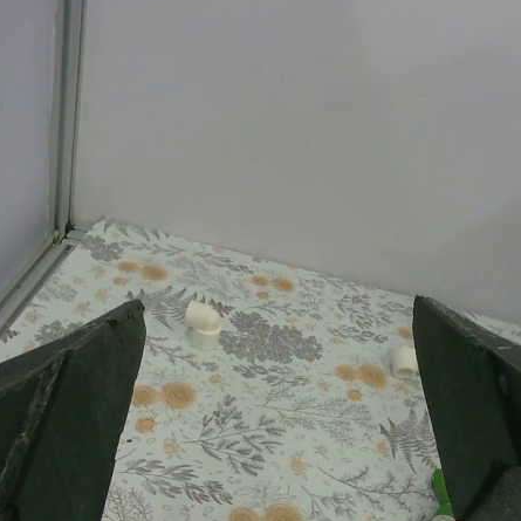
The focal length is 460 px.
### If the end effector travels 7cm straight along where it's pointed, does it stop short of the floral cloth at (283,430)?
Yep

